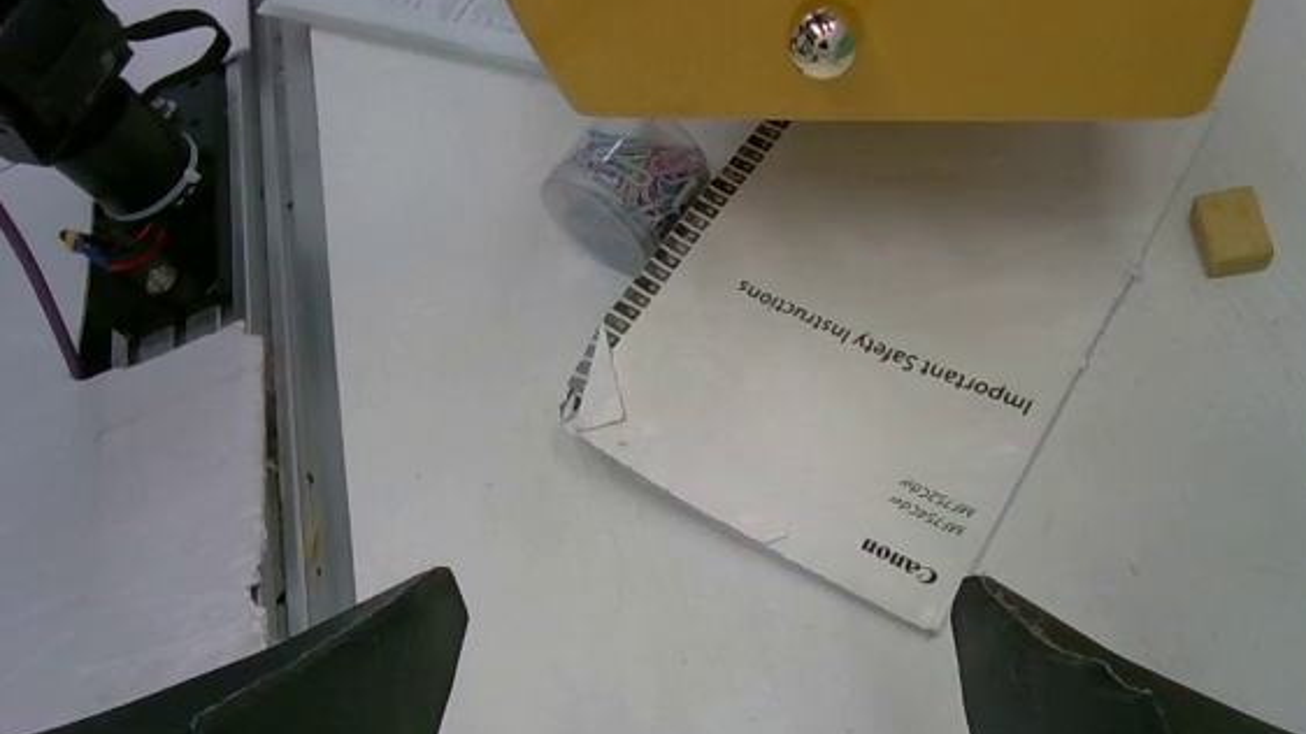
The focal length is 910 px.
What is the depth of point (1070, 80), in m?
0.27
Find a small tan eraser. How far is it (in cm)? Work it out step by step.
Pixel: (1230, 233)
Edge pixels: (1220, 191), (1241, 275)
Size in pixels = sqrt((1241 - 1220)**2 + (275 - 191)**2) = 87 px
Actual size ~ 3.5 cm
Distance from the camera = focal length * actual size / size in pixels = 910 * 3.5 / 87 = 36.6 cm
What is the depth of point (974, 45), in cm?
26.7
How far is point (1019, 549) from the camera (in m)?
0.33
